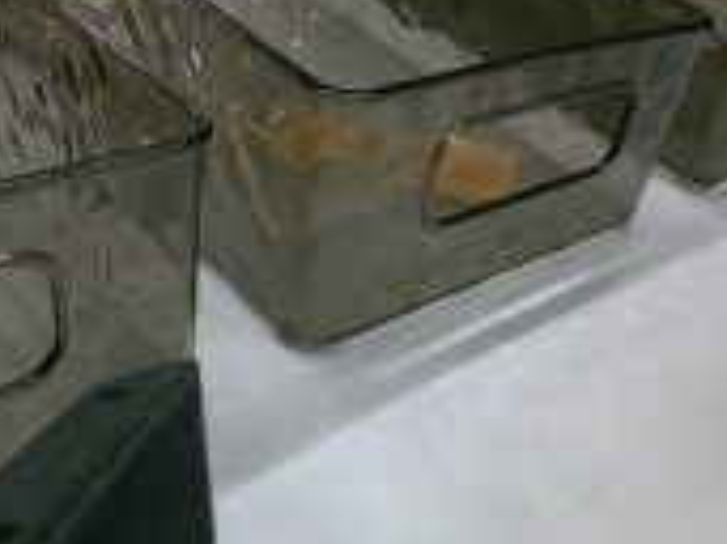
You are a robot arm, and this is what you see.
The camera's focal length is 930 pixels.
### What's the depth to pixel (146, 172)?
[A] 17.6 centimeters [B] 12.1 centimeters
[A]

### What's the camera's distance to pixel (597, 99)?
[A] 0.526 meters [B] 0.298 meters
[B]

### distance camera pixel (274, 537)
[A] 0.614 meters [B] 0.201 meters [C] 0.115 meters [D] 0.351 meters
[B]

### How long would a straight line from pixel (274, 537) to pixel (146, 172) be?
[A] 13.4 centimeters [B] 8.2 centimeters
[B]

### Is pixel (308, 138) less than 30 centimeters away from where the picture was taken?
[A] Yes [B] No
[A]

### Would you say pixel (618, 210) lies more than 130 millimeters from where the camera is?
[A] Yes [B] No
[A]

